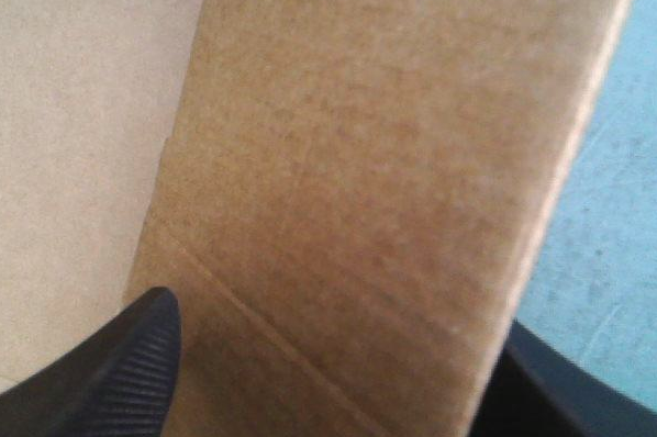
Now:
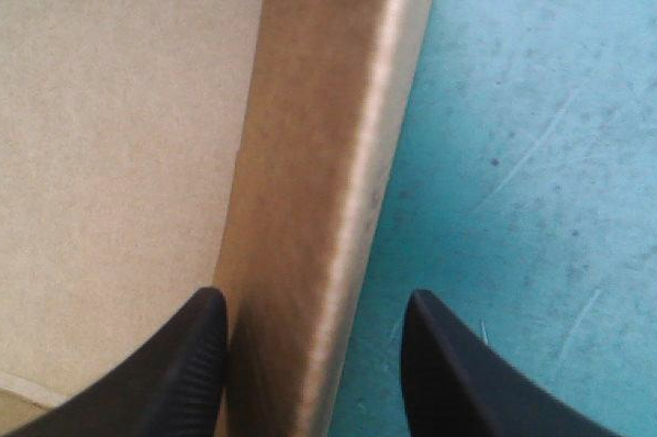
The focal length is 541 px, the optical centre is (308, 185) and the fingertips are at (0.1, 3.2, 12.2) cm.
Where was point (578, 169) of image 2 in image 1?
[605, 194]
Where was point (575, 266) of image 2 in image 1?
[597, 283]
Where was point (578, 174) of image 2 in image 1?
[605, 198]
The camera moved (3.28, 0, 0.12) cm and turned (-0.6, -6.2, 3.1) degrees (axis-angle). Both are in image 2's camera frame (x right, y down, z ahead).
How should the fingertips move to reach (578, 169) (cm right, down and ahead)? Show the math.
Same point in image 1: (605, 194)
Lens distortion: small
Corrected for the turn = (605, 194) rotated by (0.6, 6.2, -3.1) degrees = (686, 170)
Disparity in x = 686 - 578 = 108 px
Pixels from centre = 686 - 308 = 378 px
Depth = (focal length * move right - pixels from centre * move ahead) / disparity = (541 * 3.28 - 378 * 0.12) / 108 = (1774.48 - 45.36) / 108 = 1729.12 / 108 = 16.0 cm
Right of the camera = (x - centre x) * depth / focal length = (578 - 308) * 16.0 / 541 = 8.0 cm
Down from the camera = (y - centre y) * depth / focal length = (169 - 185) * 16.0 / 541 = -0.5 cm
From the fingertips = (right, down, depth) - fingertips = (8.0, -0.5, 16.0) - (0.1, 3.2, 12.2) = (7.9, -3.7, 3.8) cm
Between the fingers? no
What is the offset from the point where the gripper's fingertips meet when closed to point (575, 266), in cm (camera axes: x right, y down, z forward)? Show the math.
Same point in image 1: (597, 283)
Lens distortion: small
Corrected for the turn = (597, 283) rotated by (0.6, 6.2, -3.1) degrees = (682, 265)
Disparity in x = 682 - 575 = 107 px
Pixels from centre = 682 - 308 = 374 px
Depth = (focal length * move right - pixels from centre * move ahead) / disparity = (541 * 3.28 - 374 * 0.12) / 107 = (1774.48 - 44.88) / 107 = 1729.6 / 107 = 16.2 cm
Right of the camera = (x - centre x) * depth / focal length = (575 - 308) * 16.2 / 541 = 8.0 cm
Down from the camera = (y - centre y) * depth / focal length = (266 - 185) * 16.2 / 541 = 2.4 cm
From the fingertips = (right, down, depth) - fingertips = (8.0, 2.4, 16.2) - (0.1, 3.2, 12.2) = (7.9, -0.8, 4.0) cm
Between the fingers? no
